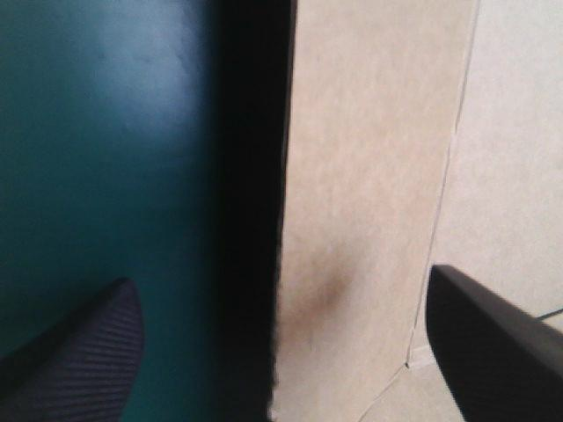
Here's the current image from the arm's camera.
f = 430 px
- Now determine: the spot at x=554, y=316 or the spot at x=215, y=242, which is farther from the camera?
- The spot at x=554, y=316
- Where in the image can you see the teal-green cover?
- x=106, y=132
